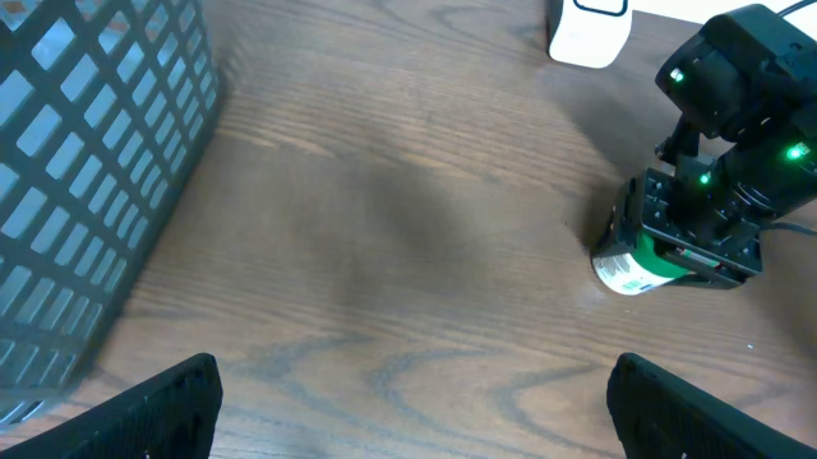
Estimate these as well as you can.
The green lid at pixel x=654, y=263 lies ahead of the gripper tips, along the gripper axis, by 22.9 cm.
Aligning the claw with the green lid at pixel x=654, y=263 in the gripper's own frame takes 20.4 cm to the right and 10.6 cm down.
